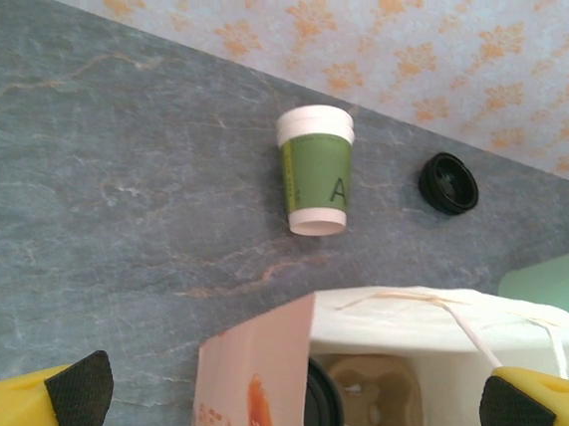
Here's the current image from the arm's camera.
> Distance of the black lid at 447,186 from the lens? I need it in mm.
about 553 millimeters
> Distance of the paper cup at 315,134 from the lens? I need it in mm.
about 417 millimeters
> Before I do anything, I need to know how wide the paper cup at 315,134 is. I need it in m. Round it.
about 0.07 meters
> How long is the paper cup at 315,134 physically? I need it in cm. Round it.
about 14 centimeters
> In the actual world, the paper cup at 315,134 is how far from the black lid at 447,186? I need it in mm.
about 243 millimeters
